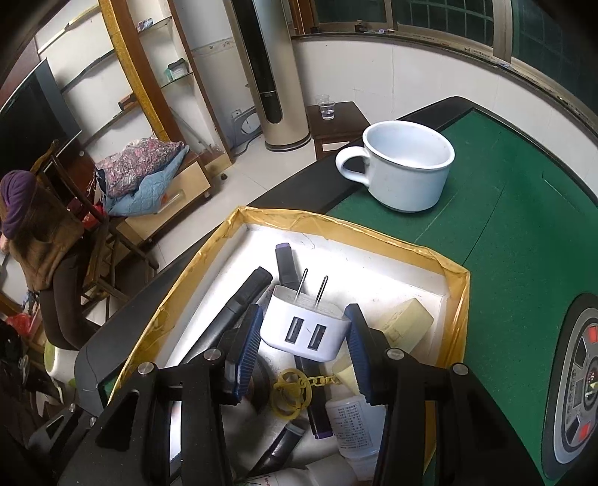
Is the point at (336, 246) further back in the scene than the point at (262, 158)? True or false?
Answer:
false
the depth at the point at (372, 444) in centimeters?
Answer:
around 8.5 cm
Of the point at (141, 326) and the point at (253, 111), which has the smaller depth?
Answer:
the point at (141, 326)
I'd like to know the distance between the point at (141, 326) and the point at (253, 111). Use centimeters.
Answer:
around 187.5 cm
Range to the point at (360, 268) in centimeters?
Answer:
around 16.8 cm
